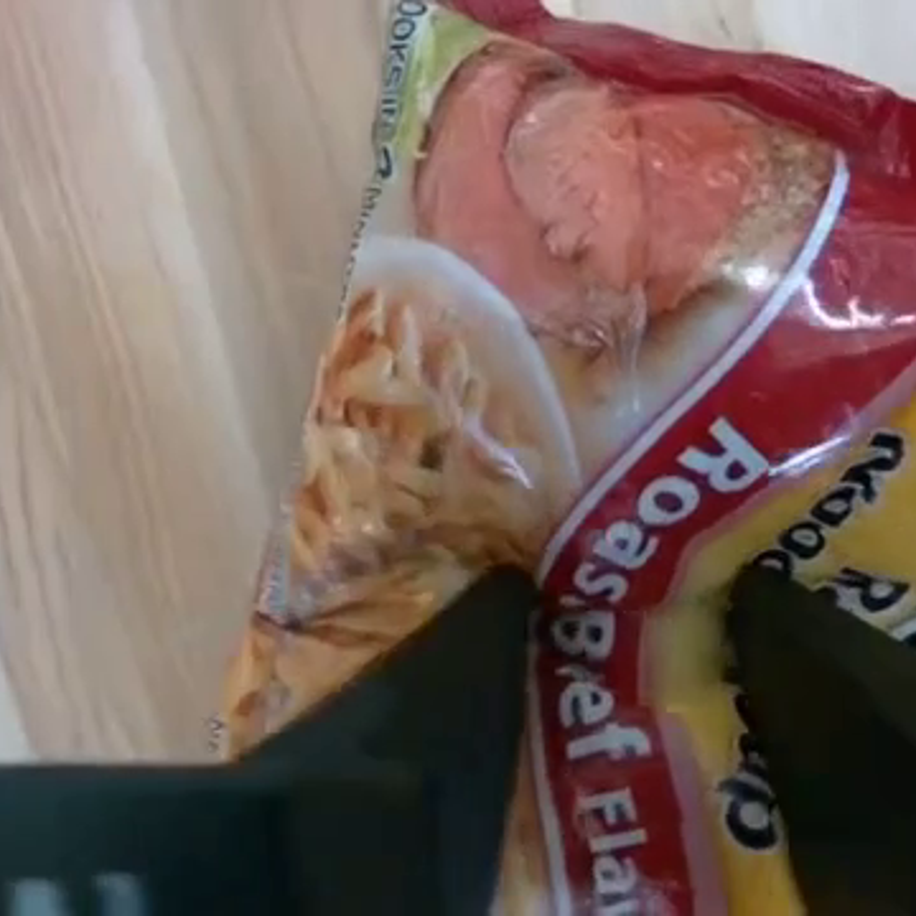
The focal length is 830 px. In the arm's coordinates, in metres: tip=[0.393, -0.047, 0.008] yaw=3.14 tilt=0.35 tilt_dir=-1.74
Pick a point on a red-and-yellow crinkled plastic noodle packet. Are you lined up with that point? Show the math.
Red-and-yellow crinkled plastic noodle packet: at (749, 484)
Where the gripper would land: (634, 604)
Gap right in the picture ≈ 0.007 m
Gap up in the picture ≈ 0.017 m
Picture right, in the arm's axes = (cos(yaw), sin(yaw)) = (cos(3.14), sin(3.14)) = (-1.000, 0.002)
Picture up, in the arm's axes = (-sin(yaw), cos(yaw)) = (-0.002, -1.000)
Move = gap right × picture right + gap up × picture up = 0.007 × (-1.000, 0.002) + 0.017 × (-0.002, -1.000) = (-0.007, -0.017) m
Target = tip + move = (0.393, -0.047) + (-0.007, -0.017) = (0.386, -0.064) m
Distance to move = √((-0.007)² + (-0.017)²) = 0.018 m
Lined up (within 0.02 m)? 0.018 < 0.02, so yes
